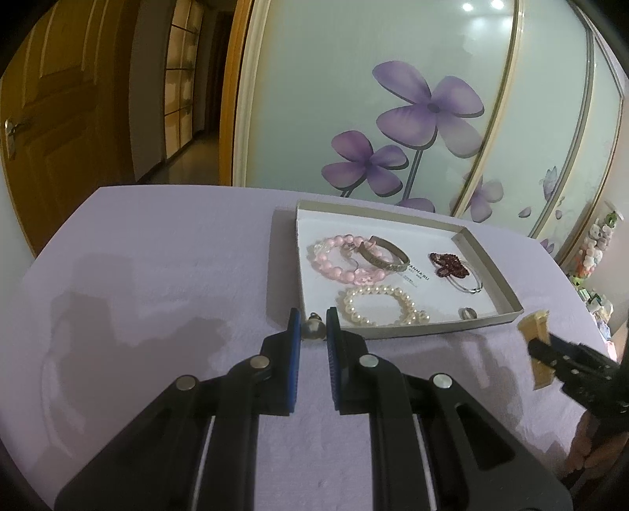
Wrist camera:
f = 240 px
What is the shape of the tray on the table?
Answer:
The tray is rectangular.
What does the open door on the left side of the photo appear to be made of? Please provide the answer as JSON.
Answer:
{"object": "door", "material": "wood"}
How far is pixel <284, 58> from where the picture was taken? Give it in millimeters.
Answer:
461 millimeters
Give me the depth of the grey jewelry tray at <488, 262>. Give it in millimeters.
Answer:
306 millimeters
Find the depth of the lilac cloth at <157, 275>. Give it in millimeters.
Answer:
212 millimeters
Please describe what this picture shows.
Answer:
The picture shows a dark gripper positioned before a shallow tray of bracelets and other jewelry on a cloth-covered table, with flower-decorated panels and an open door in the background.
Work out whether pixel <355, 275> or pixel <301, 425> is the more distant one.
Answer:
pixel <355, 275>
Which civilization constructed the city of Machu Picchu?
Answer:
The Inca civilization constructed Machu Picchu.
